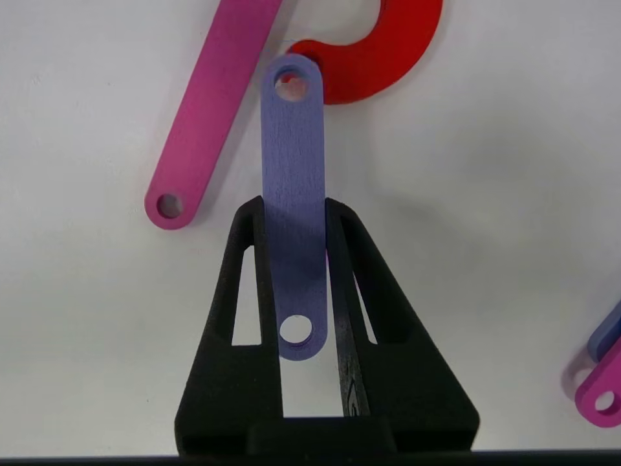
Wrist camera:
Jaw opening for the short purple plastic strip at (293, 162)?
17 millimeters.

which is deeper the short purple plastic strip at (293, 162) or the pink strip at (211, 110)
The pink strip.

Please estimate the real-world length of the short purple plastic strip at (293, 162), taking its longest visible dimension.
86 millimeters.

